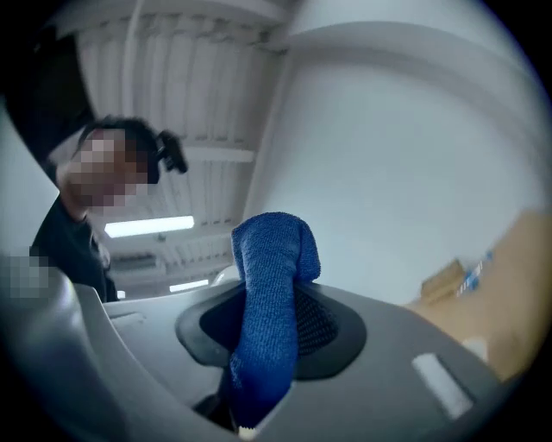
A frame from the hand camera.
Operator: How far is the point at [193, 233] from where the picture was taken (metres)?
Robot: 2.14
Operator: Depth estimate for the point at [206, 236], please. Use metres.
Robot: 2.22
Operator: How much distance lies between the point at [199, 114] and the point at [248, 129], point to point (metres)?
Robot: 0.63
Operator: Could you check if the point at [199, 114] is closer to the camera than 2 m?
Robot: Yep
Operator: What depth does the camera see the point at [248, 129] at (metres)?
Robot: 1.48
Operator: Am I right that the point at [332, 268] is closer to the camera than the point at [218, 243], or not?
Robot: Yep
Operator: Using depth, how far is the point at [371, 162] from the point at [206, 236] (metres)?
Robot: 2.51
